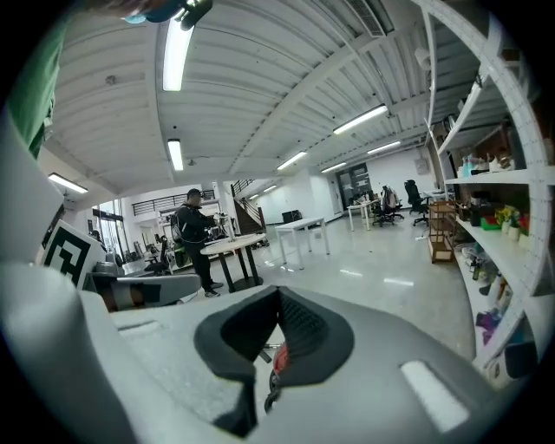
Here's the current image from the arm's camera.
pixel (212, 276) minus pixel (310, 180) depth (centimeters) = -236
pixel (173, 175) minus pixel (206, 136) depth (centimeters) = 95
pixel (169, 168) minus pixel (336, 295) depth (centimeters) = 123
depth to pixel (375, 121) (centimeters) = 245
